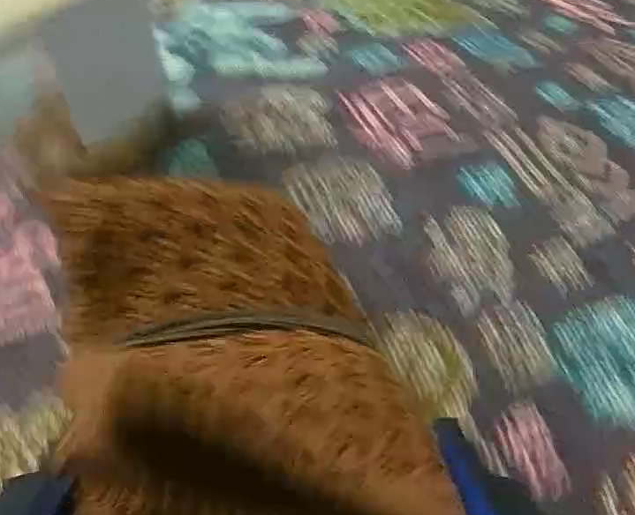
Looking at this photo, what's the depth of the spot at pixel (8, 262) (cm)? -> 19.0 cm.
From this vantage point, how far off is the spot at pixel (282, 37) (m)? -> 0.300 m.
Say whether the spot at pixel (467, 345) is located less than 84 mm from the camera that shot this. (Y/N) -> N.
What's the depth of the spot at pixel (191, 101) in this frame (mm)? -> 256 mm.
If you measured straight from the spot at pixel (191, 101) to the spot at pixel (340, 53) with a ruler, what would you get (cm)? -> 8.6 cm.
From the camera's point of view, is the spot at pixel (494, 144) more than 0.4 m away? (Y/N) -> N.
